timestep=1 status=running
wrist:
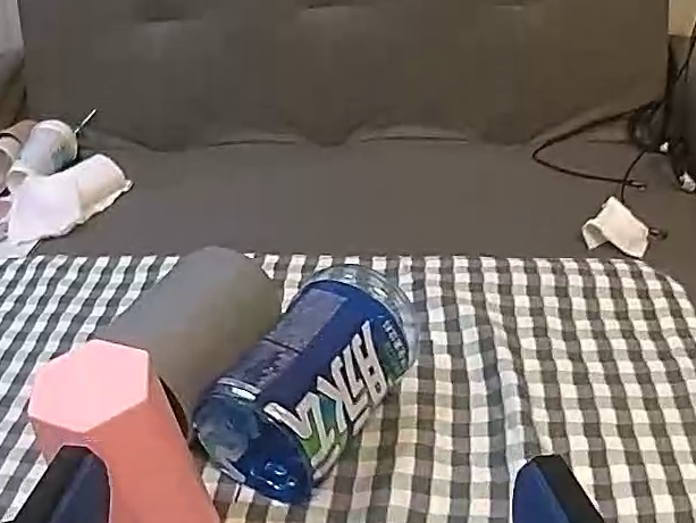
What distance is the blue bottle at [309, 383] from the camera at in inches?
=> 11.6 inches
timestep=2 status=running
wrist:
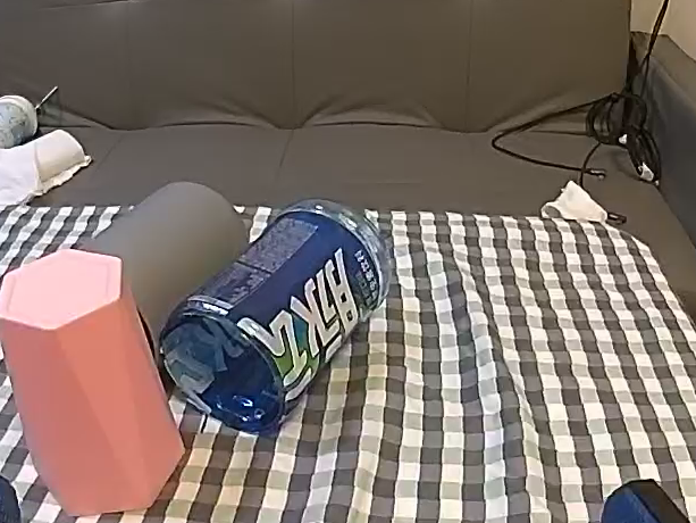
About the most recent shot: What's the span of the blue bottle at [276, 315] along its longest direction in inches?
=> 4.8 inches
